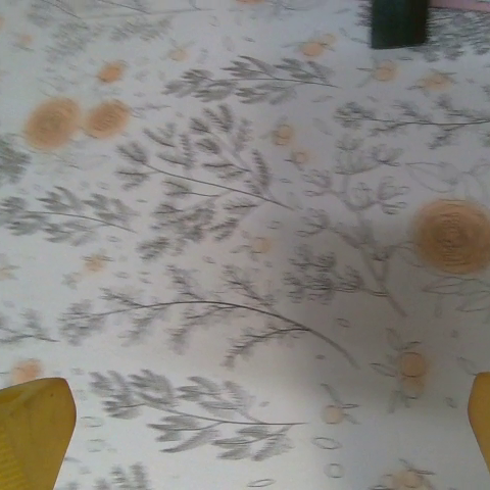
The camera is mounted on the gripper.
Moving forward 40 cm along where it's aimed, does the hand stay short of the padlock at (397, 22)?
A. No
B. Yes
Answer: A.
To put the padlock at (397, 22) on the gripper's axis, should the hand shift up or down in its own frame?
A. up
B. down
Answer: A.
